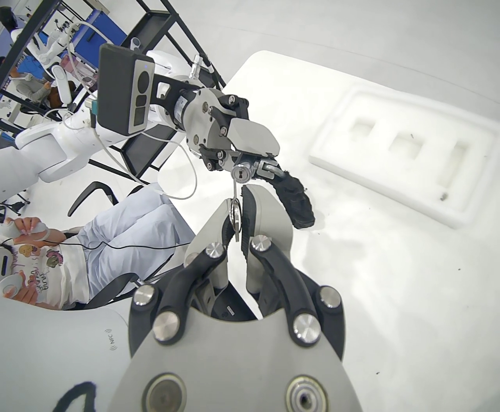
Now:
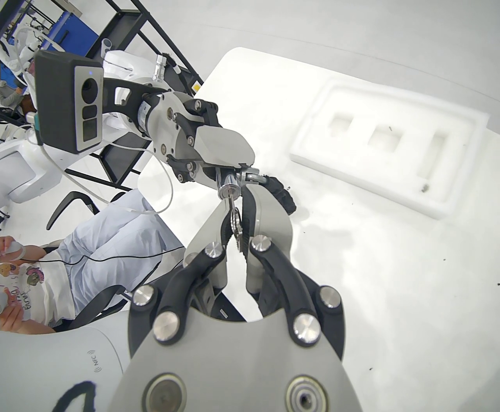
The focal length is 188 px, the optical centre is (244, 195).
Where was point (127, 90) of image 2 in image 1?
[167, 86]
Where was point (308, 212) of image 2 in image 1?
[323, 214]
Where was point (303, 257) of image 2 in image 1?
[315, 259]
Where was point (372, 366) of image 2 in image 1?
[379, 371]
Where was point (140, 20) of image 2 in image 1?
[169, 21]
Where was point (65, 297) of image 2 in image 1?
[81, 281]
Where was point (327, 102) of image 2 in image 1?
[349, 107]
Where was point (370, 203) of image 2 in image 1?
[388, 209]
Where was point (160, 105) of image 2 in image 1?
[196, 100]
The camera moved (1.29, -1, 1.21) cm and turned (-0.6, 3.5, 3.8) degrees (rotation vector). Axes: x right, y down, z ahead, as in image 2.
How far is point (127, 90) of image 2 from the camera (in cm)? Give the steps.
Match in image 1: (167, 86)
Lens distortion: small
Without the rotation = (167, 86) rotated by (0.6, -3.5, -3.8) degrees = (145, 86)
Parallax in x = 145 - 127 = 18 px
Pixels from centre = 145 - 244 = -99 px
Depth = (focal length * move right - pixels from centre * move ahead) / parallax = (188 * 1.29 - (-99) * 1.21) / 18 = (242.52 - (-119.79)) / 18 = 362.31 / 18 = 20.1 cm
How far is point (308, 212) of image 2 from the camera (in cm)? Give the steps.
Match in image 1: (323, 214)
Lens distortion: small
Without the rotation = (323, 214) rotated by (0.6, -3.5, -3.8) degrees = (311, 207)
Parallax in y = 207 - 212 = -5 px, too small to triangulate
Depth: about 40.9 cm
